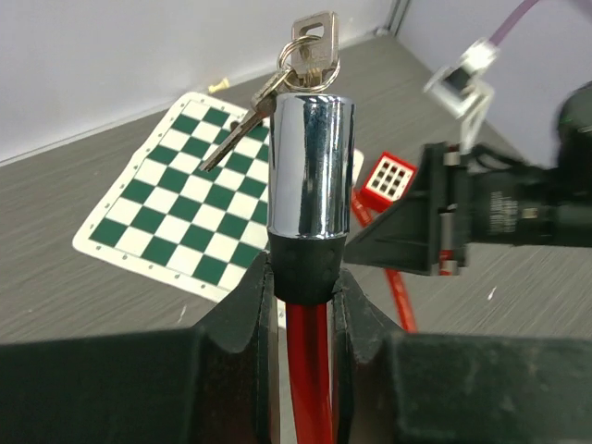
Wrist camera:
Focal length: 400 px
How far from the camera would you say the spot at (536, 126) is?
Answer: 74.5 cm
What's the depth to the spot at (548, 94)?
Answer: 70.4 cm
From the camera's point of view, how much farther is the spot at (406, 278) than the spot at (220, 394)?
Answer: 53.9 cm
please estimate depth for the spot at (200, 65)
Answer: 68.9 cm
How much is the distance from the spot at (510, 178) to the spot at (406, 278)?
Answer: 32.3 cm
